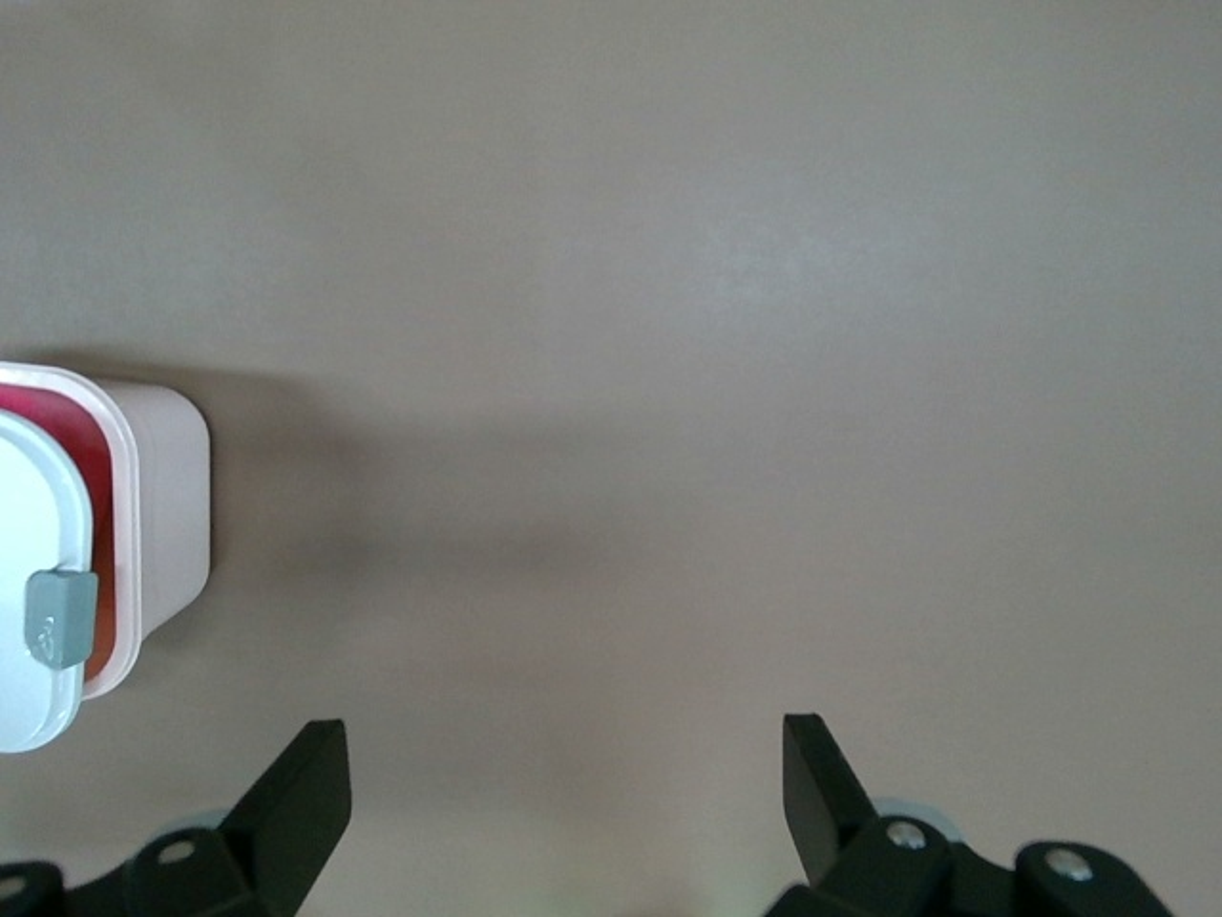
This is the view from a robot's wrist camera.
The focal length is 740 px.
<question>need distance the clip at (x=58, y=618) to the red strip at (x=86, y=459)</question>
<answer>about 10.2 centimeters</answer>
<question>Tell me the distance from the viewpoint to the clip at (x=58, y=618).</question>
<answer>about 45.9 centimeters</answer>
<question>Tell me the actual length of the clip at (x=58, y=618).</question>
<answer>about 6.5 centimeters</answer>
